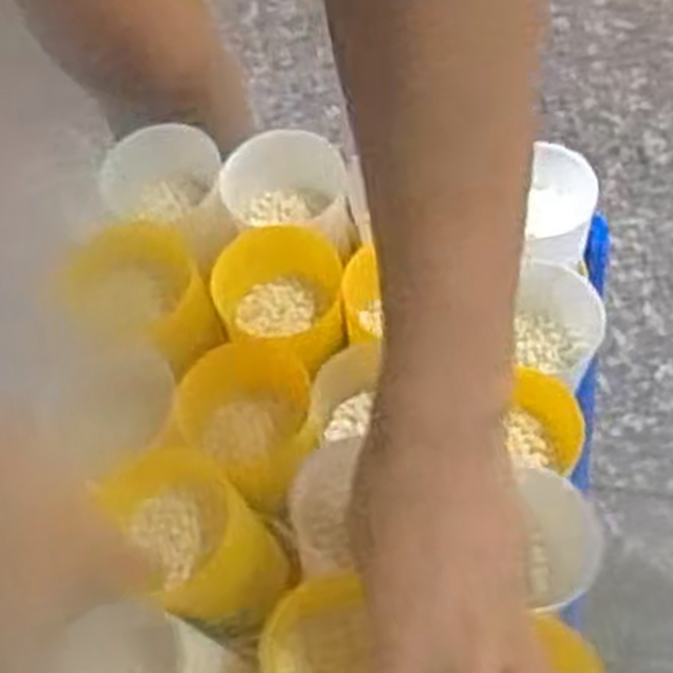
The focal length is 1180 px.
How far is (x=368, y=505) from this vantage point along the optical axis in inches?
16.11

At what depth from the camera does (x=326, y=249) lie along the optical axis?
60.6 cm

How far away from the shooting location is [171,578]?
20.56 inches

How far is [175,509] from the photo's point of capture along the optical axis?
52.7 centimetres

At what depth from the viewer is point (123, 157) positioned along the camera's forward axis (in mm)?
642

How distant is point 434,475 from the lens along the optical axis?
1.295 feet

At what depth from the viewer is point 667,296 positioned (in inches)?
41.37

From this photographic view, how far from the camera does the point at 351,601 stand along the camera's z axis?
0.479 meters
